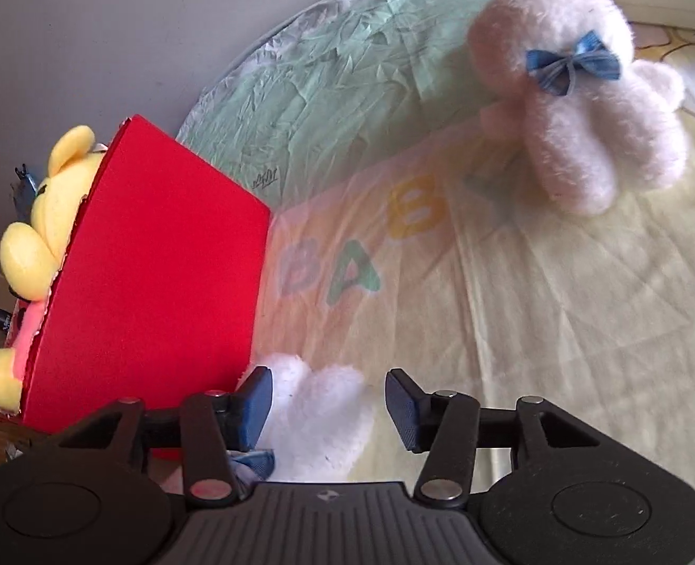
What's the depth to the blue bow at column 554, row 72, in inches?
5.0 inches.
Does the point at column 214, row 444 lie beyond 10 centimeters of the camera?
No.
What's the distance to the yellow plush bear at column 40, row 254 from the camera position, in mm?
152 millimeters.
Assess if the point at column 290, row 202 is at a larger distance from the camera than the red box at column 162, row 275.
Yes.
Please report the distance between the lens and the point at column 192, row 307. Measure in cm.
21.5 centimeters.
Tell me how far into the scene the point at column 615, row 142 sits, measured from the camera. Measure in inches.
4.4 inches.
